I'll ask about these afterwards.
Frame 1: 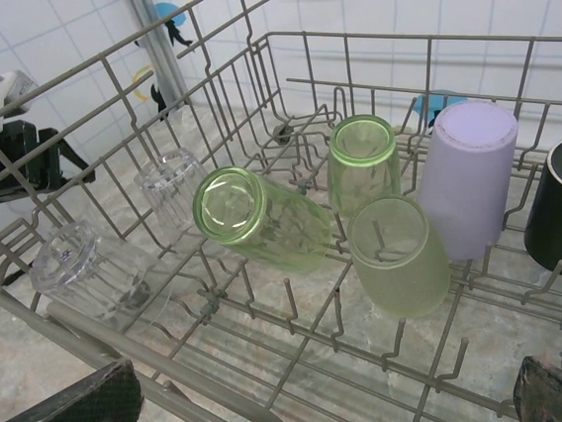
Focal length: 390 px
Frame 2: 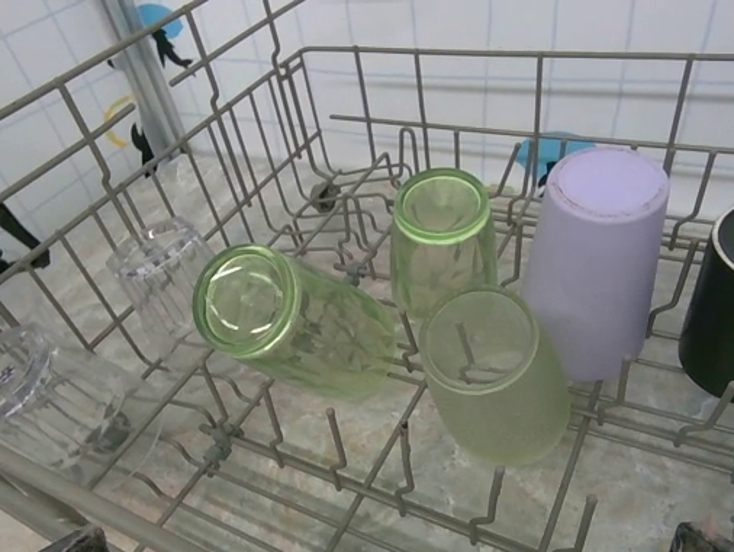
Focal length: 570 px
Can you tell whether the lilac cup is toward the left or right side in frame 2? Right
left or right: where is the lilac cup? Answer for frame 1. Right
